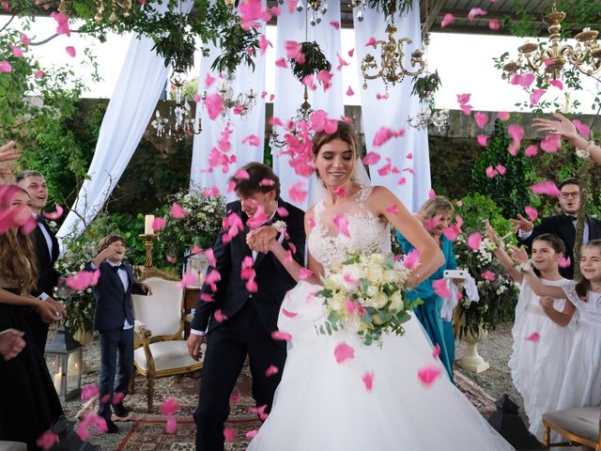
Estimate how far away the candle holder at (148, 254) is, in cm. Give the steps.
Opposite edges: (144, 233), (149, 270)
Actual size ≈ 34.8 cm
Apparent size = sqrt((149 - 144)^2 + (270 - 233)^2) = 37 px
Focal length ≈ 520 px
Depth = focal length * actual size / apparent size = 520 * 34.8 / 37 = 489.1 cm
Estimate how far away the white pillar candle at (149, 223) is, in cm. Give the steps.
Opposite edges: (149, 214), (149, 235)
Actual size ≈ 19.2 cm
Apparent size = 235 - 214 = 21 px
Depth = focal length * actual size / apparent size = 520 * 19.2 / 21 = 475.4 cm
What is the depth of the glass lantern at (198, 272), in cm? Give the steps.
Opposite edges: (200, 252), (193, 286)
Actual size ≈ 36.1 cm
Apparent size = sqrt((200 - 193)^2 + (286 - 252)^2) = 35 px
Depth = focal length * actual size / apparent size = 520 * 36.1 / 35 = 536.3 cm
